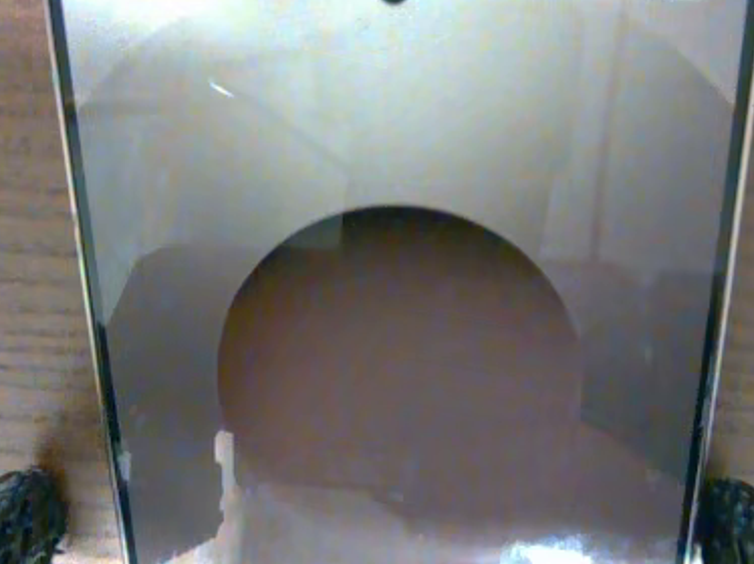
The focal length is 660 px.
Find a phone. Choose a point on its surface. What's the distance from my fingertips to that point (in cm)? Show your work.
Where the fingertips would meet: pixel (384, 516), depth ~ 9.5 cm
Phone: pixel (408, 125), depth ~ 7.3 cm
Ahead = object depth - fingertip depth = 7.3 - 9.5 = -2.2 cm
Right of the fingertips ~ 0.3 cm
Down from the fingertips ~ -5.1 cm
Total distance = sqrt(ahead**2 + right**2 + down**2) = sqrt((-2.2)**2 + 0.3**2 + (-5.1)**2) = 5.6 cm
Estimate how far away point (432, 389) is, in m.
0.083
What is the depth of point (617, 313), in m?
0.079
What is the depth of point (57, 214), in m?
0.086
